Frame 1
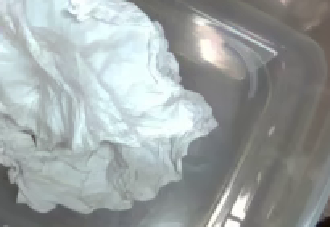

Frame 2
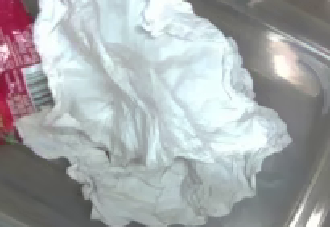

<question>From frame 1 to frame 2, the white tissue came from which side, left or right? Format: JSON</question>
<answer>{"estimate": "left"}</answer>
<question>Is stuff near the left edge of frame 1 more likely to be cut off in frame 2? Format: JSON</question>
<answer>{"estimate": "no"}</answer>
